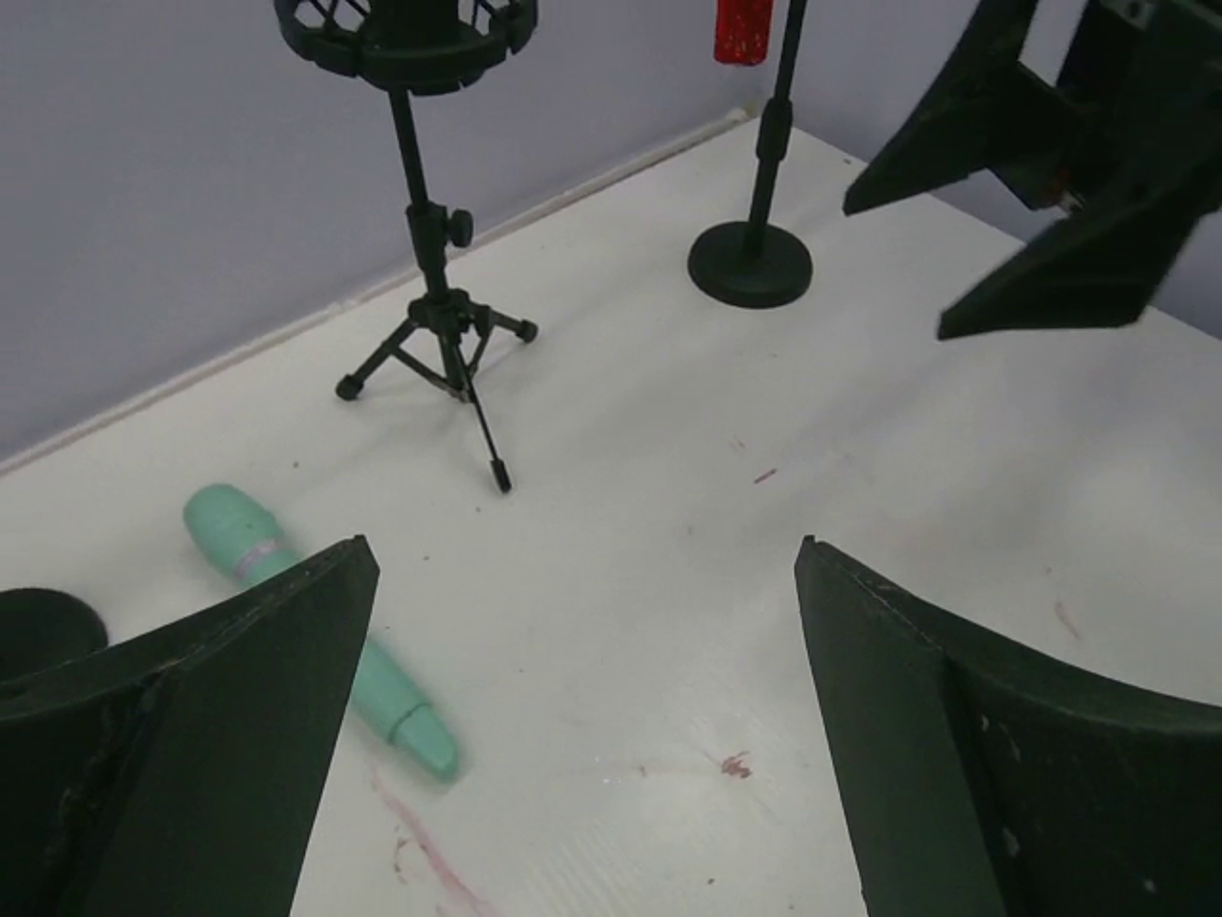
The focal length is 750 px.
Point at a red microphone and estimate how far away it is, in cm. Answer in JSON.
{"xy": [739, 39], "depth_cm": 52.6}
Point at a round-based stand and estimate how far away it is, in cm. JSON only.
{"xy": [770, 277], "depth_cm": 64.1}
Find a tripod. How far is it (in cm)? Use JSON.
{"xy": [447, 314], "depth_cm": 48.2}
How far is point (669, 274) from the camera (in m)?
0.666
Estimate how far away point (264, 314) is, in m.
0.602
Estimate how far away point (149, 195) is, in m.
0.494
